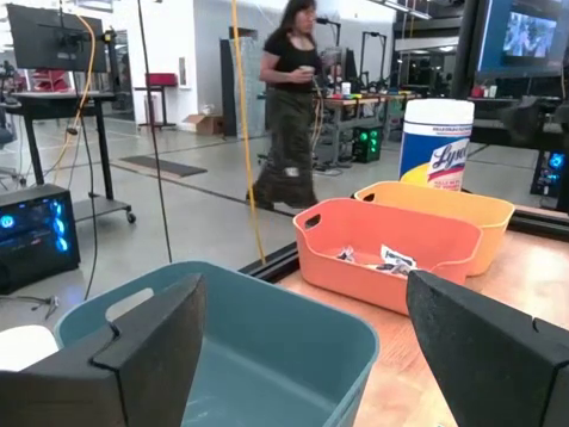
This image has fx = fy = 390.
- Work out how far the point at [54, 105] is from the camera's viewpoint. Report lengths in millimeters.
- 2025 mm
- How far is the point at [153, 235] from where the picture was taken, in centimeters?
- 236.5 cm
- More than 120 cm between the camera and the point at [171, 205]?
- yes
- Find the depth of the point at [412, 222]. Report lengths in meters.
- 0.523 m
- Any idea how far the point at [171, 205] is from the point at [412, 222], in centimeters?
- 249.5 cm
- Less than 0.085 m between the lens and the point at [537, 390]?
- yes
